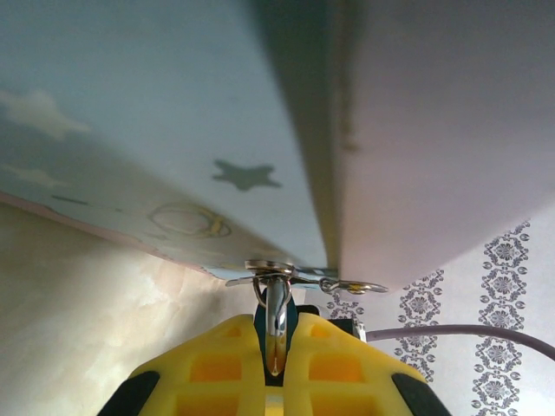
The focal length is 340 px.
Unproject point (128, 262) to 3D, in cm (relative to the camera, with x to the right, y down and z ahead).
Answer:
(-4.6, 1.7, 11.0)

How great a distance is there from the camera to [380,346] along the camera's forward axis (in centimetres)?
62.7

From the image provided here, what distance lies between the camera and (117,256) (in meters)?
0.105

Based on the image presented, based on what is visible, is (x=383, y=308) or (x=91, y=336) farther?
(x=383, y=308)

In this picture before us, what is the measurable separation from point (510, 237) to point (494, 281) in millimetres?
83

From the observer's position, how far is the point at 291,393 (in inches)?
2.28

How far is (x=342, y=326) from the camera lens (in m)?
0.221

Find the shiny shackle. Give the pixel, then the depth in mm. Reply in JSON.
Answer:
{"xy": [276, 303], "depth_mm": 81}

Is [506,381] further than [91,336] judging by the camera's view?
Yes

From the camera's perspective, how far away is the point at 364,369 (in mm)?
66

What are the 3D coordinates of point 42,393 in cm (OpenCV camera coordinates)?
(-5.7, 4.5, 8.4)

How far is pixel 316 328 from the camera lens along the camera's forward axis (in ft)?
0.274

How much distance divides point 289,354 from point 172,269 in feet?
0.267

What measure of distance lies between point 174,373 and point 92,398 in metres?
0.058

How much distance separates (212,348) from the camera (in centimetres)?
7.3

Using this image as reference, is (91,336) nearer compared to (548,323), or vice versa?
(91,336)

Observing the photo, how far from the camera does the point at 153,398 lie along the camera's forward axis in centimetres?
5.6
